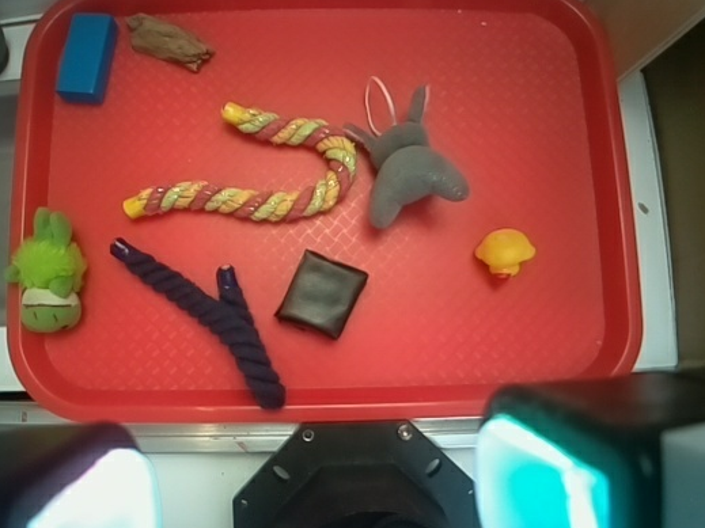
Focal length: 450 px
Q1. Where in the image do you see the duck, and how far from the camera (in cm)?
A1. (504, 253), 30 centimetres

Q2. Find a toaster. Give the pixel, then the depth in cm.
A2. Not visible.

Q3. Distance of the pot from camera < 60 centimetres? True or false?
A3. No pot in this image.

